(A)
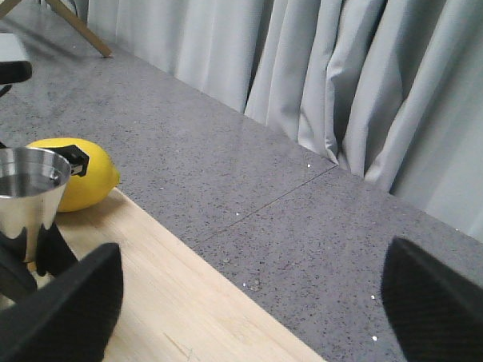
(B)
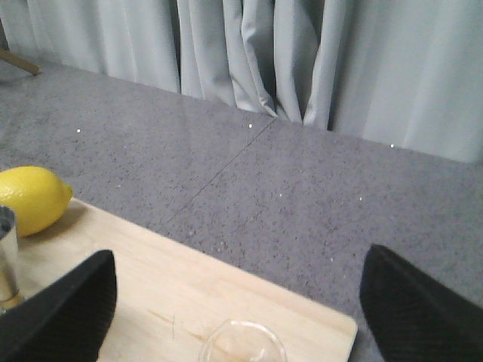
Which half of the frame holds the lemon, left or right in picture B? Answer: left
